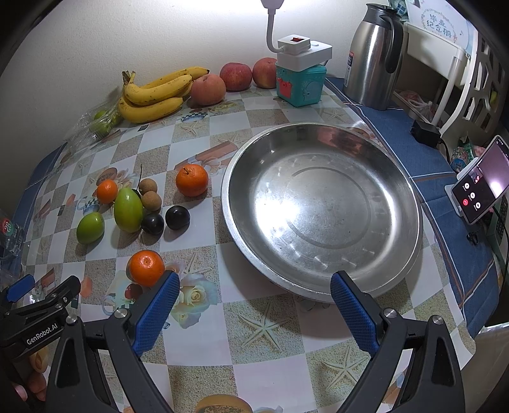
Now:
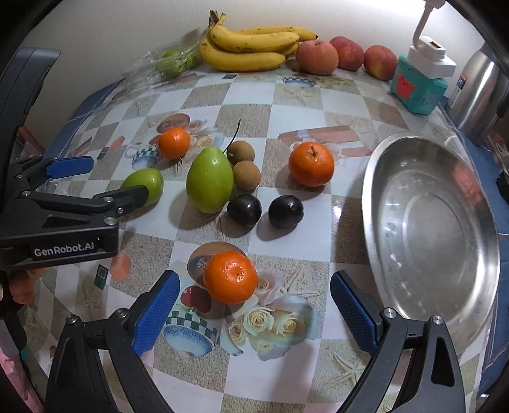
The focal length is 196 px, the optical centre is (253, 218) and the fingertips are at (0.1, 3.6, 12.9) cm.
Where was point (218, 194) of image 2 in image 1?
[132, 218]
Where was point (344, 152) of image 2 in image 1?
[223, 163]
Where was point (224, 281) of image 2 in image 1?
[139, 269]
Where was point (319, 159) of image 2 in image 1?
[191, 175]
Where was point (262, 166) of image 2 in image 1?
[164, 192]
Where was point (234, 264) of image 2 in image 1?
[145, 256]
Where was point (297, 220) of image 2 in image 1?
[186, 221]
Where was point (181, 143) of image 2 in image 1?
[110, 190]
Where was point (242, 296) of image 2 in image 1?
[153, 276]
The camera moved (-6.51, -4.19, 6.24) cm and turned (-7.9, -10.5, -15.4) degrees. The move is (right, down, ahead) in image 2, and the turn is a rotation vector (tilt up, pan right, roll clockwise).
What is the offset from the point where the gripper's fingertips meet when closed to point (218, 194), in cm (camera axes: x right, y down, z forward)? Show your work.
In image 1: (132, 218)
Lens distortion: too large to triangulate
Estimated depth ~ 14.5 cm
Right of the camera = (x - centre x) * depth / focal length = (218 - 253) * 14.5 / 196 = -2.6 cm
Down from the camera = (y - centre y) * depth / focal length = (194 - 218) * 14.5 / 196 = -1.8 cm
From the fingertips = (right, down, depth) - fingertips = (-2.6, -1.8, 14.5) - (0.1, 3.6, 12.9) = (-2.7, -5.4, 1.6) cm
Between the fingers? no
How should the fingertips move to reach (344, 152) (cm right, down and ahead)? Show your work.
In image 1: (223, 163)
Lens distortion: too large to triangulate
Estimated depth ~ 18.1 cm
Right of the camera ~ 9.6 cm
Down from the camera ~ -6.9 cm
From the fingertips = (right, down, depth) - fingertips = (9.6, -6.9, 18.1) - (0.1, 3.6, 12.9) = (9.5, -10.5, 5.2) cm
Between the fingers? no
